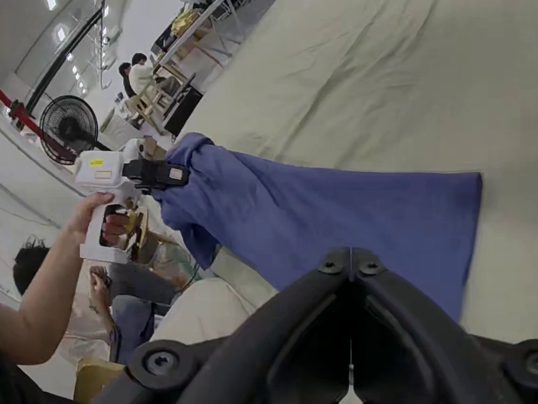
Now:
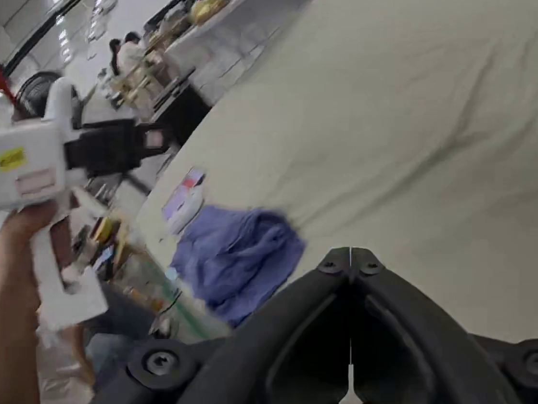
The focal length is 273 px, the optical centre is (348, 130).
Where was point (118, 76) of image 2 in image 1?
[132, 97]
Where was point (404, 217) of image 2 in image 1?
[291, 142]
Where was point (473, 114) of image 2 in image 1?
[354, 55]
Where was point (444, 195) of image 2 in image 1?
[318, 121]
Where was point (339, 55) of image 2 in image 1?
[283, 37]
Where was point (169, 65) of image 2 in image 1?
[176, 77]
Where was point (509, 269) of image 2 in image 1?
[351, 169]
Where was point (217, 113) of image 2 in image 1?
[201, 104]
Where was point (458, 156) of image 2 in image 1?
[335, 89]
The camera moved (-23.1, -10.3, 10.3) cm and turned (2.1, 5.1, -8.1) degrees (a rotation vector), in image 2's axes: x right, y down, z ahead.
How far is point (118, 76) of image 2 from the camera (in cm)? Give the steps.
Match in image 1: (132, 97)
Lens distortion: too large to triangulate
Depth by eye ~ 289.0 cm
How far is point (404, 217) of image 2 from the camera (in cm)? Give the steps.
Match in image 1: (291, 142)
Lens distortion: small
Without the rotation = (291, 142) rotated by (-2.1, -5.1, 8.1) degrees = (263, 142)
Parallax in x = 263 - 404 = -141 px
Pixels from centre = 263 - 348 = -85 px
Depth = (focal length * move right - pixels from centre * move ahead) / parallax = (273 * (-23.1) - (-85) * 10.3) / (-141) = (-6306.3 - (-875.5)) / (-141) = -5430.8 / (-141) = 38.5 cm
